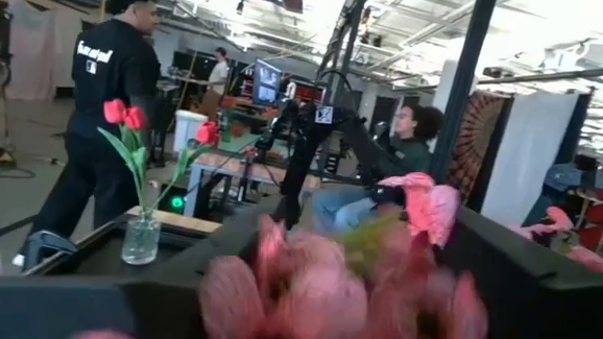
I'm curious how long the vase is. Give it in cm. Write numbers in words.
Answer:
Eleven centimetres.
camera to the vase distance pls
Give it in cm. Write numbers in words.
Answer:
Seventy-one centimetres.
